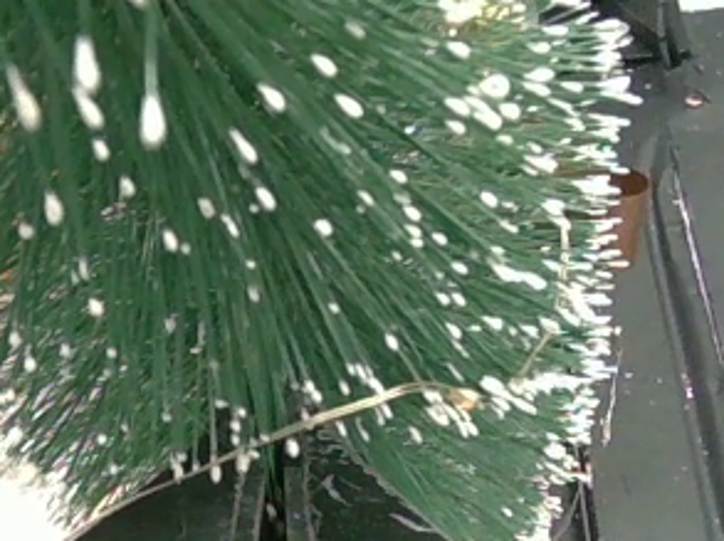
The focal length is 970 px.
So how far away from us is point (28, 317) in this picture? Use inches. 3.9 inches
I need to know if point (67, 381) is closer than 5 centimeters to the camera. no
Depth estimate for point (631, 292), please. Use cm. 43.0 centimeters
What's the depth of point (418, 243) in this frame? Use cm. 11.0 centimeters
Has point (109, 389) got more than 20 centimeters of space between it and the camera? no
